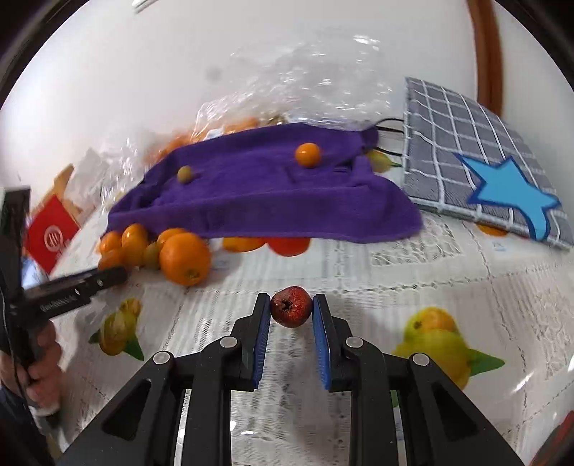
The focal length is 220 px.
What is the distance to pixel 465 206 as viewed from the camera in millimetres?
148

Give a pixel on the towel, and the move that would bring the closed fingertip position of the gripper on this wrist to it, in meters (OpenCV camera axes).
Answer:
(265, 193), offset (-0.022, -0.077, 0.044)

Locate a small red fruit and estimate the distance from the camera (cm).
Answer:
[290,307], 11.0 cm

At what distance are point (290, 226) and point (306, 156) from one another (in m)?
0.11

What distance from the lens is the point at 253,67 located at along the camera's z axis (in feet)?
1.17

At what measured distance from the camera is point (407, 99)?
0.28 metres

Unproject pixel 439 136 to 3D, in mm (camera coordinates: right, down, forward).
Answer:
(201, -145, 222)

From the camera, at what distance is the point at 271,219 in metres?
0.18

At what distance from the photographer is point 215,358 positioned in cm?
6.4

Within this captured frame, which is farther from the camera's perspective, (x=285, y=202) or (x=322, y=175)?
(x=322, y=175)

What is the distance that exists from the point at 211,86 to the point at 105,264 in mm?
427

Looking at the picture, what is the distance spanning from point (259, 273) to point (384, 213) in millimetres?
107

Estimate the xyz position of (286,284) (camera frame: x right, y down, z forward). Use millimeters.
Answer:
(-3, 29, 156)

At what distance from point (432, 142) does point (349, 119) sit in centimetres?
11.9

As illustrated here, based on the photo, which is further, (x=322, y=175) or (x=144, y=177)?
(x=144, y=177)

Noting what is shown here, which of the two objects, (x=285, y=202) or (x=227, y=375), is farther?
(x=285, y=202)

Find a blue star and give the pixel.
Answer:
(477, 172)

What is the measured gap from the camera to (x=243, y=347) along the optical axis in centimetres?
7.3

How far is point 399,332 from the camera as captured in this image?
11.4 cm

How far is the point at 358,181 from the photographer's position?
0.16 m
